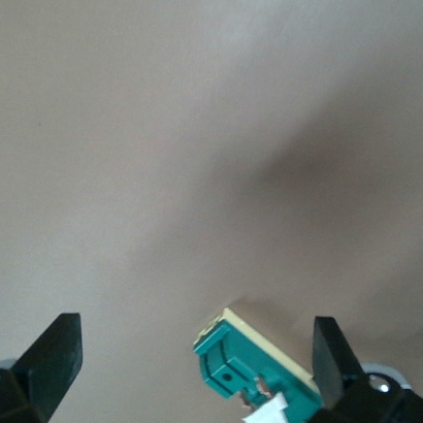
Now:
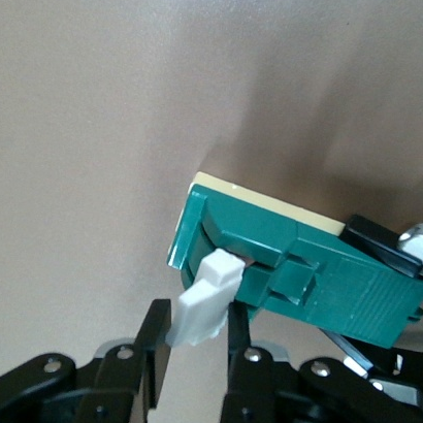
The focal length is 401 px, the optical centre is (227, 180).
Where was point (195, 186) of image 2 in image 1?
[223, 320]
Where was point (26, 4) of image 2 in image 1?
[172, 201]
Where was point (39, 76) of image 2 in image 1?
[162, 233]
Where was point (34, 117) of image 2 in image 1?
[150, 248]
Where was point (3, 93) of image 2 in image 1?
[138, 231]
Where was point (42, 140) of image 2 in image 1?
[148, 261]
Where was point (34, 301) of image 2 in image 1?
[99, 333]
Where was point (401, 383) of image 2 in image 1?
out of view
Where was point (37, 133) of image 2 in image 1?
[147, 256]
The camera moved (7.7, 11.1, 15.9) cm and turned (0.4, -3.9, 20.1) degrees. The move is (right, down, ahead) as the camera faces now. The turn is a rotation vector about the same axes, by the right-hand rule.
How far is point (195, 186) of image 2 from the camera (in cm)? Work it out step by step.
Match in image 1: (223, 320)
Lens distortion: small
With the camera's turn undone = (223, 320) rotated by (-0.4, 3.9, -20.1) degrees = (299, 312)
Disparity in y = 312 - 186 = 126 px
Pixels from centre = 312 - 180 = 132 px
Depth = (focal length · move down - pixels from centre · move ahead) / disparity = (401 · 11.1 - 132 · 15.9) / 126 = (4451.1 - 2098.8) / 126 = 2352.3 / 126 = 18.7 cm
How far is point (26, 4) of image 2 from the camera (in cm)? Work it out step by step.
Match in image 1: (172, 201)
Lens distortion: small
With the camera's turn undone = (172, 201) rotated by (-0.4, 3.9, -20.1) degrees = (210, 216)
Disparity in y = 216 - 4 = 212 px
Pixels from centre = 216 - 180 = 36 px
Depth = (focal length · move down - pixels from centre · move ahead) / disparity = (401 · 11.1 - 36 · 15.9) / 212 = (4451.1 - 572.4) / 212 = 3878.7 / 212 = 18.3 cm
